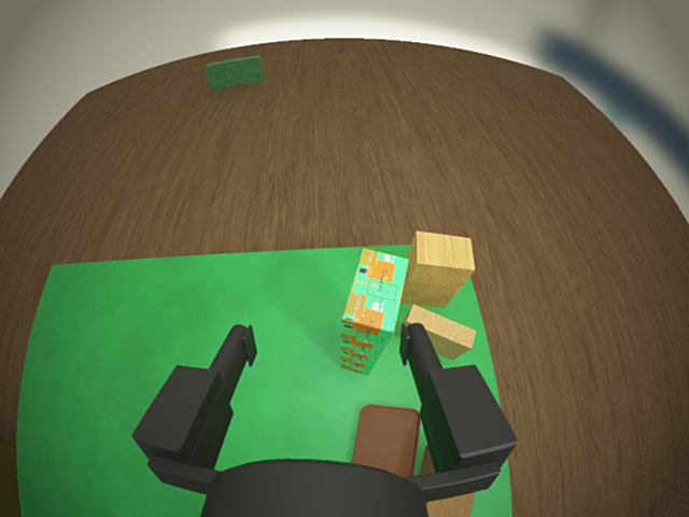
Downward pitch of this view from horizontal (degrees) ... 58
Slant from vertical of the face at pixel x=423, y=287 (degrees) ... 0
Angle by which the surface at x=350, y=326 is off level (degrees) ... 89
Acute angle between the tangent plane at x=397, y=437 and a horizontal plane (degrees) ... 0
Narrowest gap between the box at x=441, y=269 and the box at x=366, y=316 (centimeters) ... 6.8
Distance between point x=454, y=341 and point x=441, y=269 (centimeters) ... 11.3
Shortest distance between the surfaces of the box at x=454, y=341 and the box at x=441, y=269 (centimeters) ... 3.5
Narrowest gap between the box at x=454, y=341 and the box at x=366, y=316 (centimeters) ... 3.2
